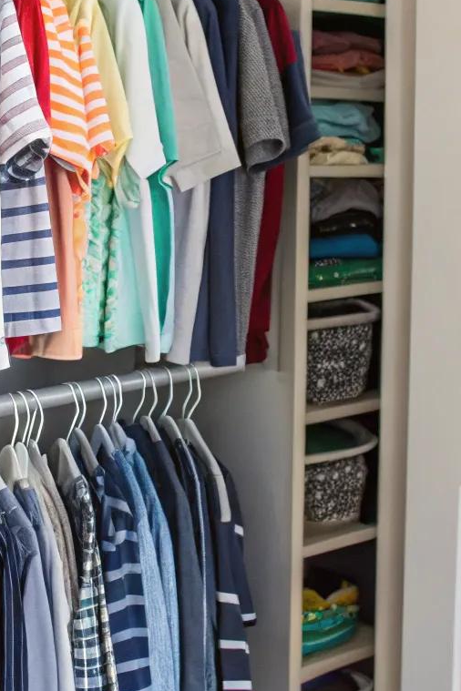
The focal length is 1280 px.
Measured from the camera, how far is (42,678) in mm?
2047

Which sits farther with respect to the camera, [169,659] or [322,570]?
[322,570]

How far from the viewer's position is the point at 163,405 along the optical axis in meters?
2.74

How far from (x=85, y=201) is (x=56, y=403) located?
0.40m

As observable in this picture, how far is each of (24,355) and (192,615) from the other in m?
0.60

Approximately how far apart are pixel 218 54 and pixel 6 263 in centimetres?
54

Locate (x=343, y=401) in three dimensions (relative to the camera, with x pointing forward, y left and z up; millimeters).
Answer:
(2597, -228, -112)

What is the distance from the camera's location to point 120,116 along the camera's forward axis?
1.97 metres

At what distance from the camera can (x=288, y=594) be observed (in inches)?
97.5

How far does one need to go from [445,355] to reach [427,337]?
0.15 ft

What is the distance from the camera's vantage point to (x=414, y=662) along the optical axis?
2.19 metres

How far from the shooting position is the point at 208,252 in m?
2.19

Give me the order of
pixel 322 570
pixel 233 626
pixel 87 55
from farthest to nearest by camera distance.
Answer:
pixel 322 570
pixel 233 626
pixel 87 55

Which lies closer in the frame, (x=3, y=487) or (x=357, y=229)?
(x=3, y=487)

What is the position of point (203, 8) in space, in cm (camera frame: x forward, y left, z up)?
(212, 5, 57)

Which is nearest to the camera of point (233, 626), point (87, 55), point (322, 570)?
point (87, 55)

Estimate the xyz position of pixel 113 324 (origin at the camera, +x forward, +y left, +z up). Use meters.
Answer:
(2.12, 0.19, 0.04)

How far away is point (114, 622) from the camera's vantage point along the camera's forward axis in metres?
2.17

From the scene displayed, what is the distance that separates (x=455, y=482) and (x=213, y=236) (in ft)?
1.89

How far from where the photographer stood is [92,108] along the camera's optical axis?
1.92 metres

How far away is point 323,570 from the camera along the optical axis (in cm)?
289

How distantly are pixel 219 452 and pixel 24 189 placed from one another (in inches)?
35.4

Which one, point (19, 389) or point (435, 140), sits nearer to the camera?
point (435, 140)
